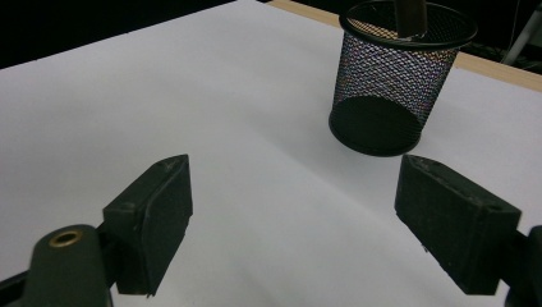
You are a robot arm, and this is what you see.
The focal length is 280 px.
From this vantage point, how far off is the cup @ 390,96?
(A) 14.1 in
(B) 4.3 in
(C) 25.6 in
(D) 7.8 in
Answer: D
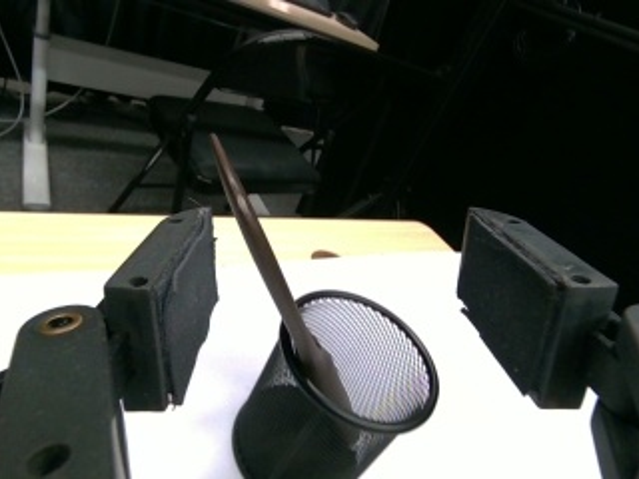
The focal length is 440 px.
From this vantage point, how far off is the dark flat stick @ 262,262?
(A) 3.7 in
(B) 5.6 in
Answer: B
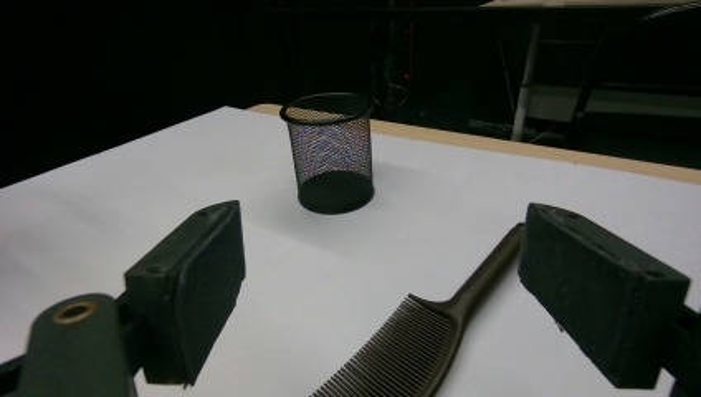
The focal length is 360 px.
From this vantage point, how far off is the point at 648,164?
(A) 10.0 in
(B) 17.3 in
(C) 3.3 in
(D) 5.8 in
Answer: B
